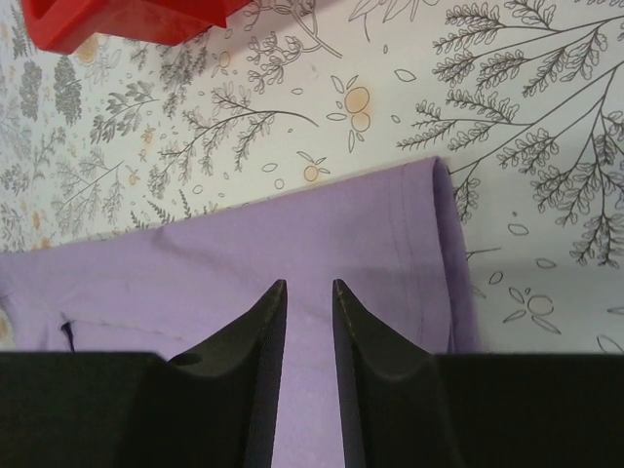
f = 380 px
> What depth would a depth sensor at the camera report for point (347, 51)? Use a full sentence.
The scene depth at point (347, 51) is 0.172 m.
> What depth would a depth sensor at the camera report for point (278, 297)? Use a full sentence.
The scene depth at point (278, 297) is 0.121 m.
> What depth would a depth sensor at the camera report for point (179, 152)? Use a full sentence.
The scene depth at point (179, 152) is 0.257 m.
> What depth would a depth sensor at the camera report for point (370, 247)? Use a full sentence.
The scene depth at point (370, 247) is 0.172 m.
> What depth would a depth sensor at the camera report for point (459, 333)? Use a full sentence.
The scene depth at point (459, 333) is 0.157 m.
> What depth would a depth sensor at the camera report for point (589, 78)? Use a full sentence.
The scene depth at point (589, 78) is 0.122 m.
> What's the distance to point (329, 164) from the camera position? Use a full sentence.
The camera sees point (329, 164) at a depth of 0.187 m.
